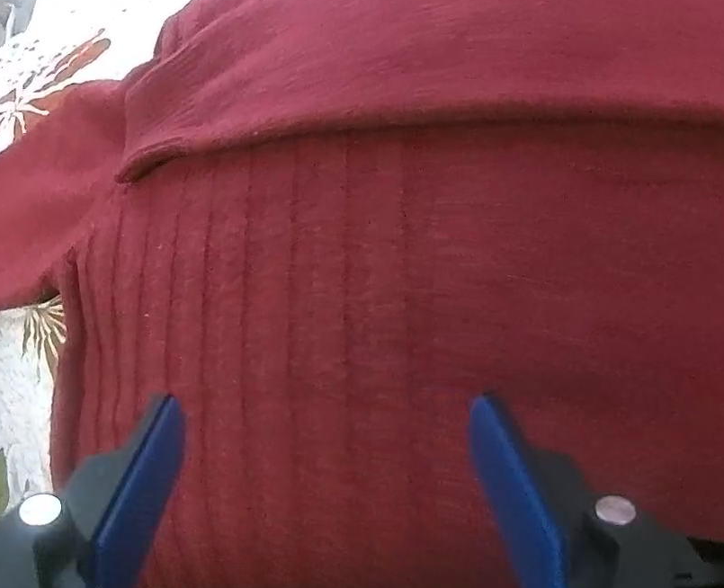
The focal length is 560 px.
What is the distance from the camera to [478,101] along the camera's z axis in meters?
0.201

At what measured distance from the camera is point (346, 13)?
24.4 cm

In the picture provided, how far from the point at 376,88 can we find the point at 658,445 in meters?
0.176

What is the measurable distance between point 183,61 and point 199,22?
0.123ft

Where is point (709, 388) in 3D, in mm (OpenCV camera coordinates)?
(118, 34, 158)

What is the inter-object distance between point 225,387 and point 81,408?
12.8 centimetres

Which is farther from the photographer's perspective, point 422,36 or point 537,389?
point 422,36

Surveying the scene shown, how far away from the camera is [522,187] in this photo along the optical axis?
0.191m

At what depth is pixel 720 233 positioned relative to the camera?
6.54 inches

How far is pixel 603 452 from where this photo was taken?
16.5cm

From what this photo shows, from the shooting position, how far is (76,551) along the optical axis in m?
0.068

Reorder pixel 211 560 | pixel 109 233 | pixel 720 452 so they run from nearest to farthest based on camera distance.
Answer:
1. pixel 720 452
2. pixel 211 560
3. pixel 109 233

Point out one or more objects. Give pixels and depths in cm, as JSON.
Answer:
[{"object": "dark red knit sweater", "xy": [506, 235], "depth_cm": 18.8}]

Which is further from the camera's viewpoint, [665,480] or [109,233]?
[109,233]

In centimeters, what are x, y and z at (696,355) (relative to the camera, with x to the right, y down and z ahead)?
(11.4, 2.2, 16.1)

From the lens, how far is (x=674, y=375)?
0.162 m

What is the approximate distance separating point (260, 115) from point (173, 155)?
5.8cm

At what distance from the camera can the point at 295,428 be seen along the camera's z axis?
207 mm
